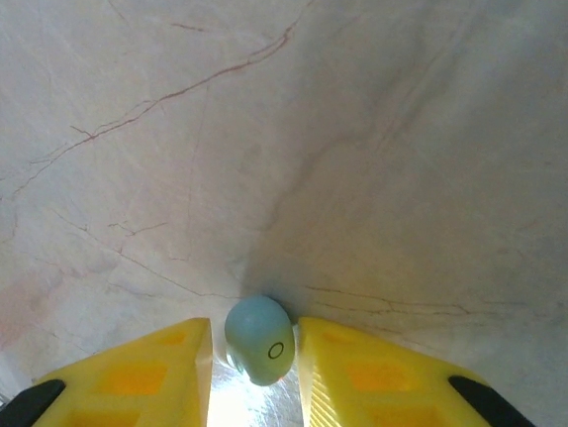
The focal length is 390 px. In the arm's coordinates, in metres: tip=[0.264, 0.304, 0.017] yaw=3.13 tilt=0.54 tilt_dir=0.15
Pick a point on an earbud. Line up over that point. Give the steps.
Earbud: at (260, 336)
Where the gripper would land: (252, 337)
Gap right in the image: about 0.005 m
Gap up in the image: about 0.008 m
Image right, in the arm's axes = (cos(yaw), sin(yaw)) = (cos(3.13), sin(3.13)) = (-1.000, 0.012)
Image up, in the arm's axes = (-sin(yaw), cos(yaw)) = (-0.012, -1.000)
Move = gap right * image right + gap up * image up = 0.005 * (-1.000, 0.012) + 0.008 * (-0.012, -1.000) = (-0.005, -0.008) m
Goal = tip + move = (0.264, 0.304) + (-0.005, -0.008) = (0.259, 0.296) m
Length of the move = sqrt((-0.005)^2 + (-0.008)^2) = 0.009 m
Lined up to begin with (within 0.02 m)? 0.009 < 0.02, so yes
